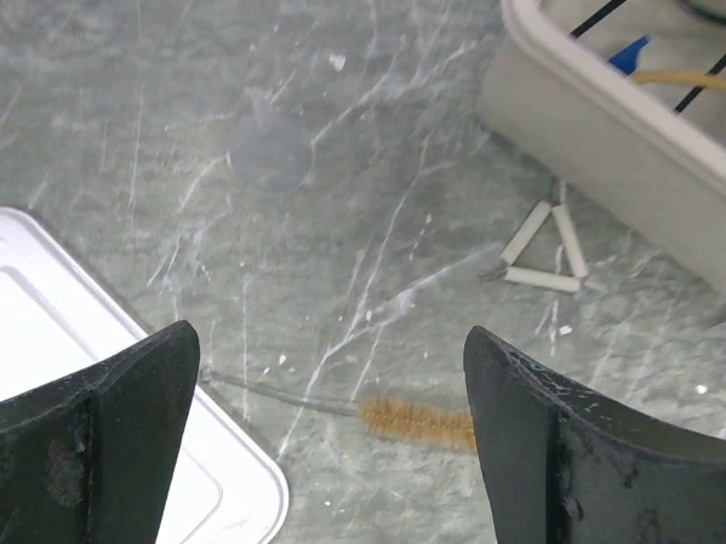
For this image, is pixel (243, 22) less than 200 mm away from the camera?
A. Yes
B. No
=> B
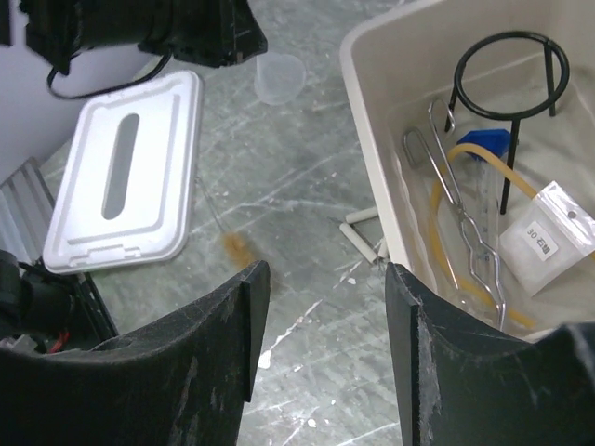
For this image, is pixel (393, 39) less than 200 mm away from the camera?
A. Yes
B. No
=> B
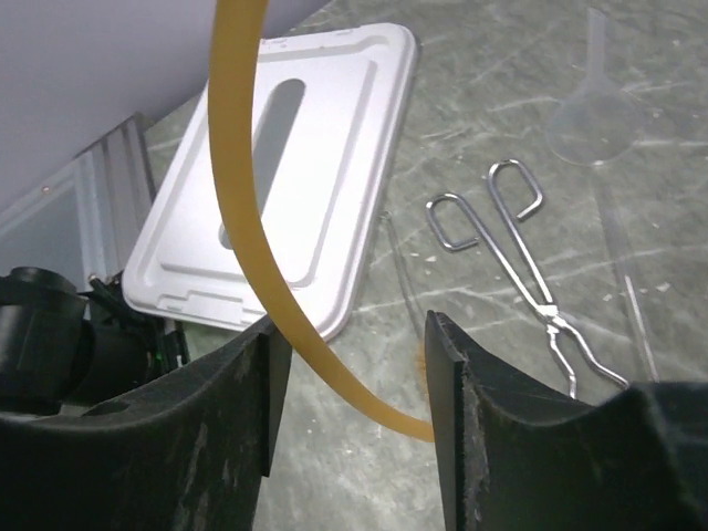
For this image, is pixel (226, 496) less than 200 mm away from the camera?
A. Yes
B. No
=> A
